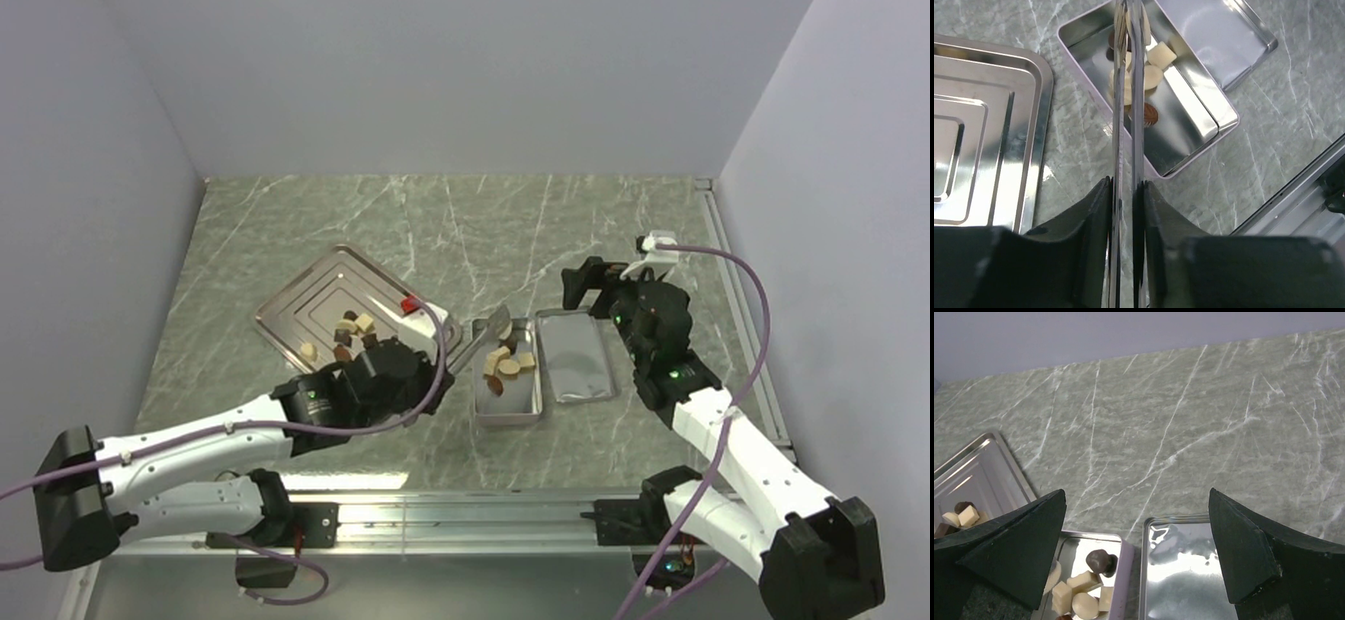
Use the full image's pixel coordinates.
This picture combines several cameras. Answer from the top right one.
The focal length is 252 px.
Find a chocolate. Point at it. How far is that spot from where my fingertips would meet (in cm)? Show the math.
Where the fingertips would meet: at (1128, 185), depth: about 14.9 cm
Chocolate: at (1155, 55), depth: about 29.7 cm
Forward = object depth - fingertip depth = 29.7 - 14.9 = 14.8 cm
Right of the fingertips: about 2.6 cm
Down from the fingertips: about -13.6 cm
Total distance = sqrt(forward^2 + right^2 + down^2) = sqrt(14.8^2 + 2.6^2 + (-13.6)^2) = 20.3 cm
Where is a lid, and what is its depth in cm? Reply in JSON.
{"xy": [1223, 38], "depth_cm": 34.1}
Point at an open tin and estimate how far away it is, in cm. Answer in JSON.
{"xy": [1187, 109], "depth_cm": 31.3}
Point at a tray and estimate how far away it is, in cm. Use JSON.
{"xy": [991, 128], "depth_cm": 27.1}
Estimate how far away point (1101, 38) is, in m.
0.306
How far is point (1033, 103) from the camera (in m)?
0.282
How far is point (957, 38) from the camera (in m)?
0.271
